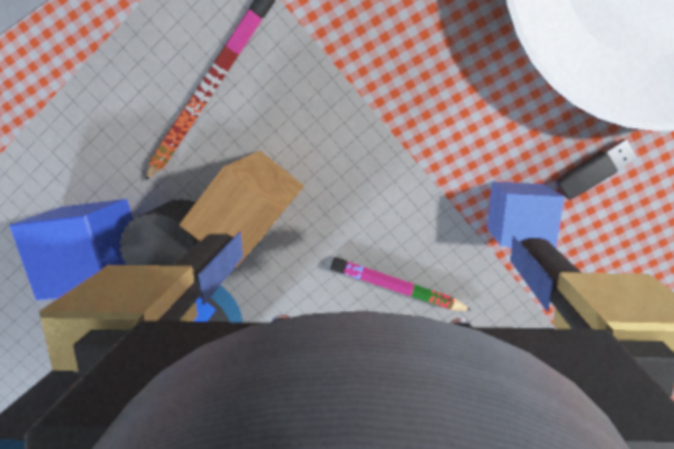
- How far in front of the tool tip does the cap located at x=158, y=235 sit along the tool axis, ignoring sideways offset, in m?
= 0.064
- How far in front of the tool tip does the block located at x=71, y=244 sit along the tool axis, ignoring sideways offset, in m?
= 0.060
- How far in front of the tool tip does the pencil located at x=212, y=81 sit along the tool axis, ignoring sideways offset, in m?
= 0.086
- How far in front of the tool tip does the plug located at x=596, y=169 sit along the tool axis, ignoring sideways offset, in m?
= 0.082
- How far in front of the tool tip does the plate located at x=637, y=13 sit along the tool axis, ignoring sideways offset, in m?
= 0.088
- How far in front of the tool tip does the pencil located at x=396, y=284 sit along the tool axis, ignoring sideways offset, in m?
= 0.082
